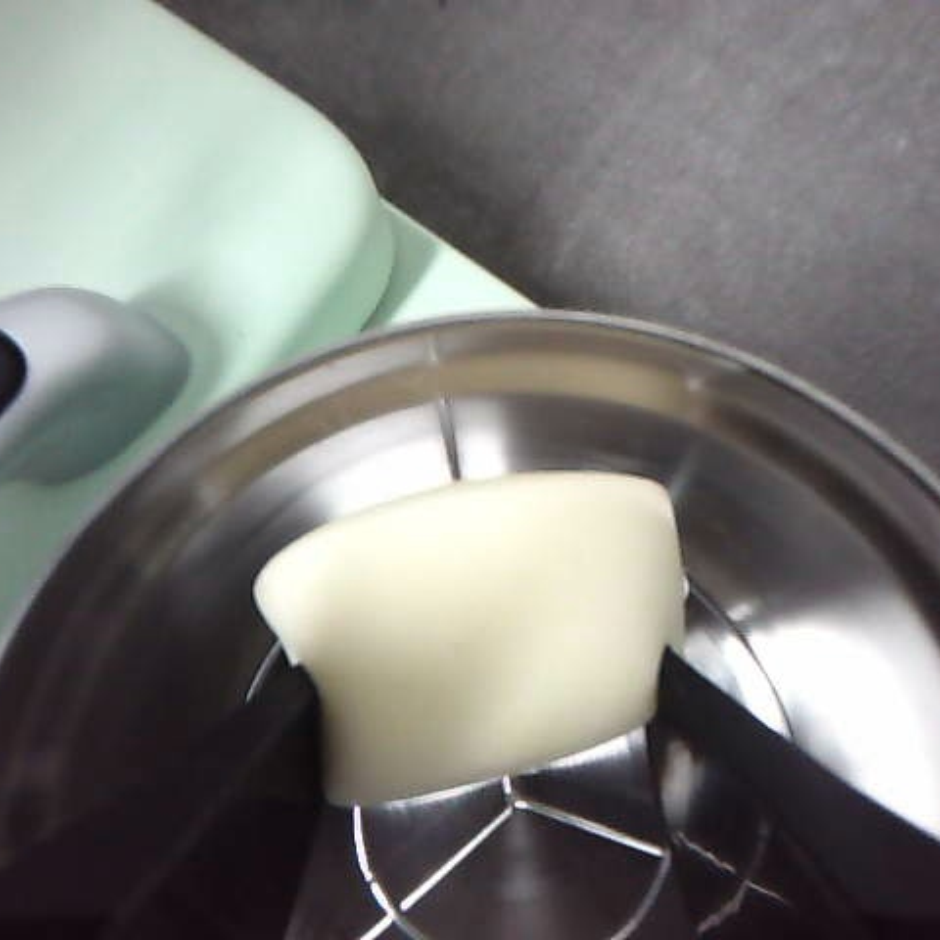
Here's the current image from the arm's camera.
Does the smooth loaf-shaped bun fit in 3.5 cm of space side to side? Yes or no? No
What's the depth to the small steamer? 12.4 cm
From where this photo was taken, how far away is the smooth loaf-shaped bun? 10.8 cm
